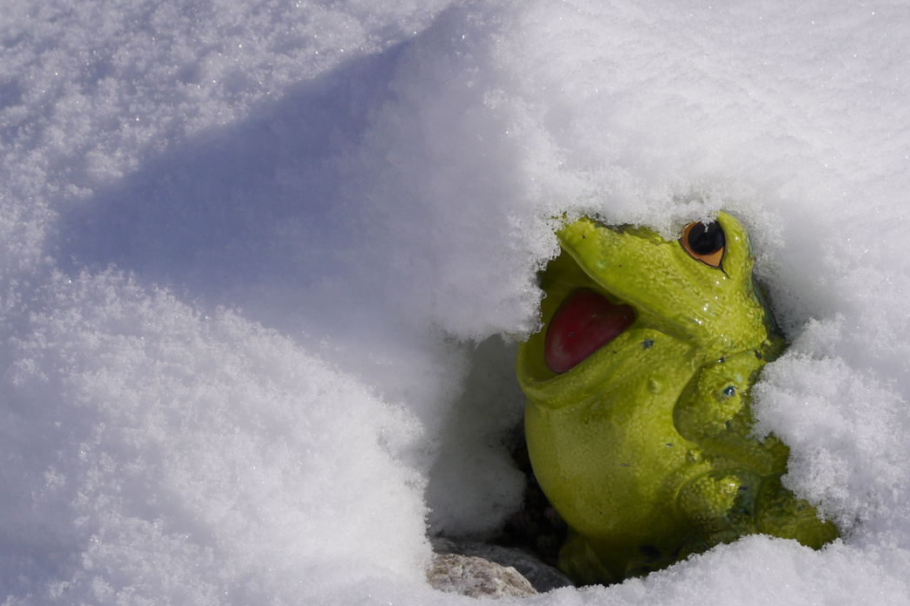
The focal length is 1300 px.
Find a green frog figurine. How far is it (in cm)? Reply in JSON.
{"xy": [655, 399], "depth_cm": 55.7}
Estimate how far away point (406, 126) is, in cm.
54.2
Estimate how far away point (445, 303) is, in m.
0.55
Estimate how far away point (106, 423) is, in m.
0.51
